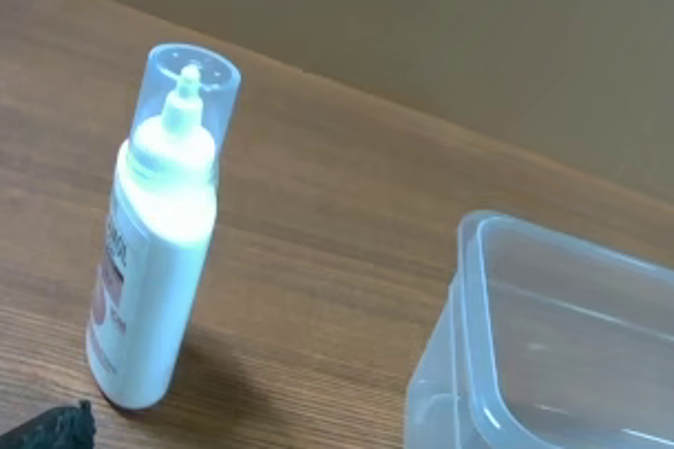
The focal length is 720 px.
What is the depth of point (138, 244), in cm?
23.7
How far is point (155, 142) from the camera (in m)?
0.237
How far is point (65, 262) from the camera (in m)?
0.329
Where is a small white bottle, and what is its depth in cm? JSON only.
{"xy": [162, 217], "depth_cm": 23.5}
